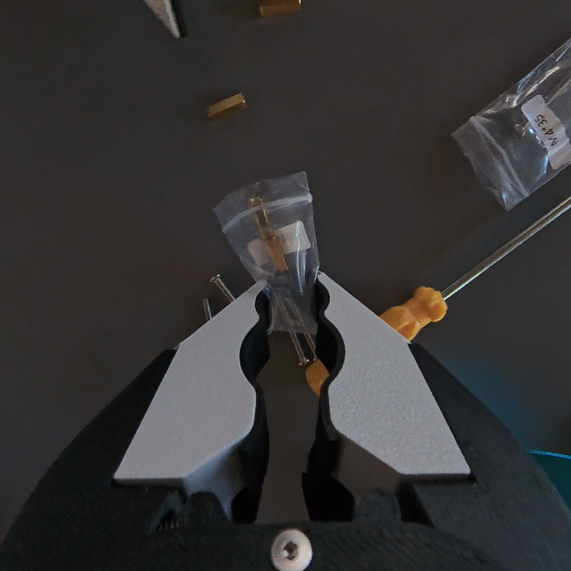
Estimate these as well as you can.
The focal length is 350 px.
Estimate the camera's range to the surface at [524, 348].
Roughly 164 mm from the viewpoint.
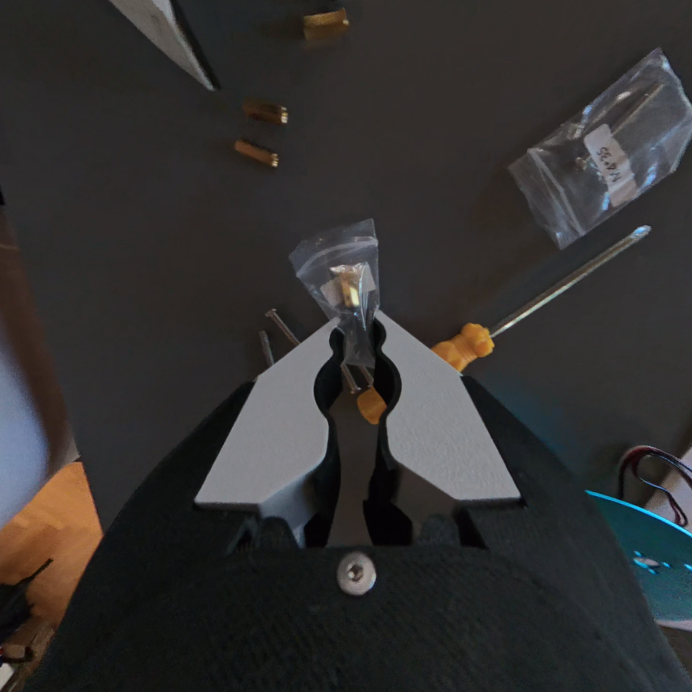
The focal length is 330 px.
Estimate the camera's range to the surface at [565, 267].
Roughly 140 mm from the viewpoint.
